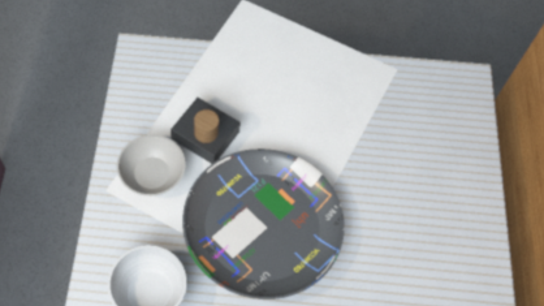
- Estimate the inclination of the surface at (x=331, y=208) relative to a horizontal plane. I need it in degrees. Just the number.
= 37
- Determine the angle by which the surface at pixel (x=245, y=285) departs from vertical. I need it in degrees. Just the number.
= 57
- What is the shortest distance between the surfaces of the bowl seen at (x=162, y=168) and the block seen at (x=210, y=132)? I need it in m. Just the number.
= 0.014
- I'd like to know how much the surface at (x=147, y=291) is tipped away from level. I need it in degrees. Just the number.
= 0
